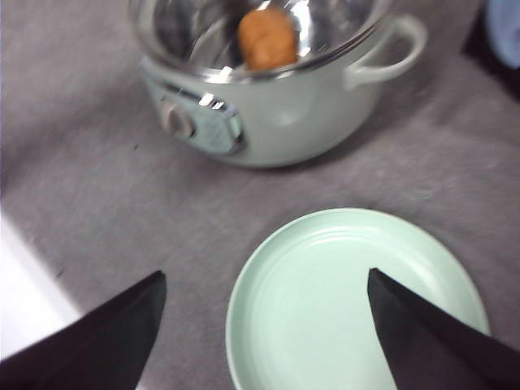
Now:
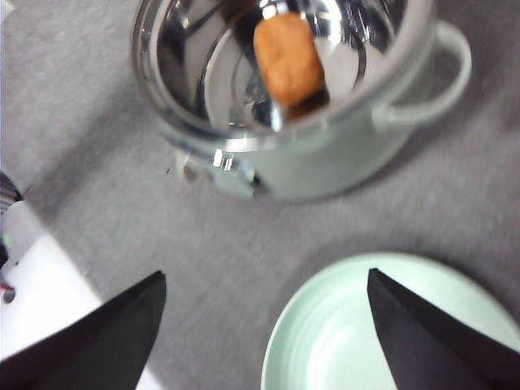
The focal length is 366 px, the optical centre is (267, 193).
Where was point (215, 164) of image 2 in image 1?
[203, 103]
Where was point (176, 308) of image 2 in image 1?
[134, 269]
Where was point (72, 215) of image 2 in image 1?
[23, 184]
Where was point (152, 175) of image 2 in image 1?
[119, 150]
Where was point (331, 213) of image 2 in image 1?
[295, 184]
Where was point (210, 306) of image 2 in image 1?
[171, 267]
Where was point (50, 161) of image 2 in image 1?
[5, 134]
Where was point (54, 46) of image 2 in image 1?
[26, 38]
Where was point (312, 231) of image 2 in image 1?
[277, 199]
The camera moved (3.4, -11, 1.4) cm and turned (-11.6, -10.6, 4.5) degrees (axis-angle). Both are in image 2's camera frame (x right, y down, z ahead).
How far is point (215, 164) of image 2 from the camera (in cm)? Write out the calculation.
Match in image 1: (203, 103)
Lens distortion: small
Corrected for the turn = (203, 103) rotated by (11.6, 10.6, -4.5) degrees = (259, 24)
Disparity in y = 24 - 164 = -140 px
Pixels from centre = 24 - 193 = -169 px
Depth = (focal length * move down - pixels from centre * move ahead) / disparity = (366 * (-11) - (-169) * 1.4) / (-140) = (-4026 - (-236.6)) / (-140) = -3789.4 / (-140) = 27.1 cm
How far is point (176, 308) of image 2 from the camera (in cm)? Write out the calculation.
Match in image 1: (134, 269)
Lens distortion: small
Corrected for the turn = (134, 269) rotated by (11.6, 10.6, -4.5) degrees = (212, 199)
Disparity in y = 199 - 308 = -109 px
Pixels from centre = 199 - 193 = 6 px
Depth = (focal length * move down - pixels from centre * move ahead) / disparity = (366 * (-11) - 6 * 1.4) / (-109) = (-4026 - 8.4) / (-109) = -4034.4 / (-109) = 37.0 cm
